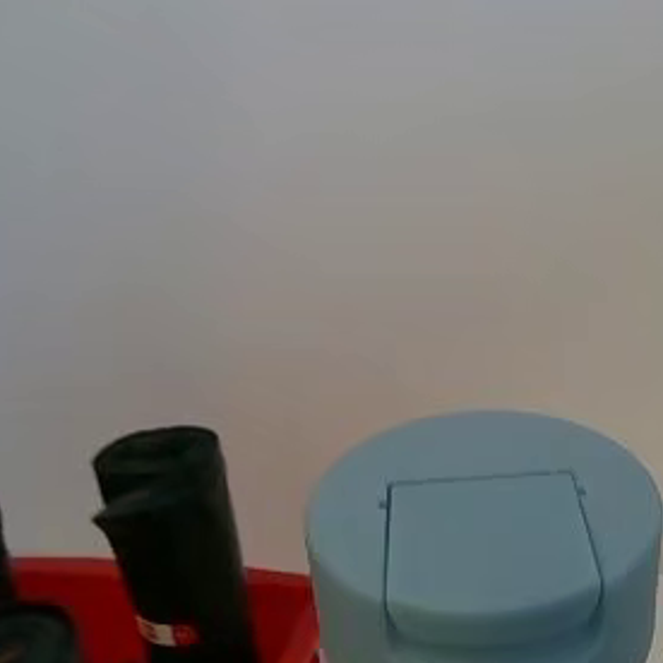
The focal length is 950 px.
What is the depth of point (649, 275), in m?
0.45
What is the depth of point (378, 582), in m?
0.11
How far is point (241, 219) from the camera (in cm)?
46.5
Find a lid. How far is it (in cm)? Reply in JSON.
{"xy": [486, 539], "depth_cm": 11.3}
